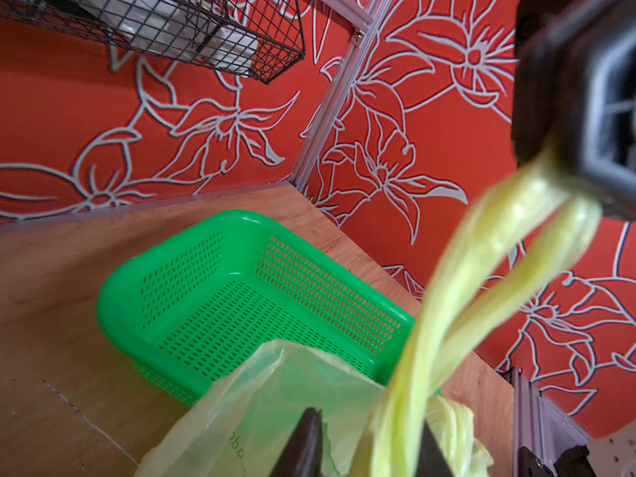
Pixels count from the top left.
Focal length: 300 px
> How far is the green perforated basket located at 230,287 in front of your fingers, counting only the direction they point?
Along where the gripper points, the separation between its tips and the green perforated basket located at 230,287 is 0.323 m.
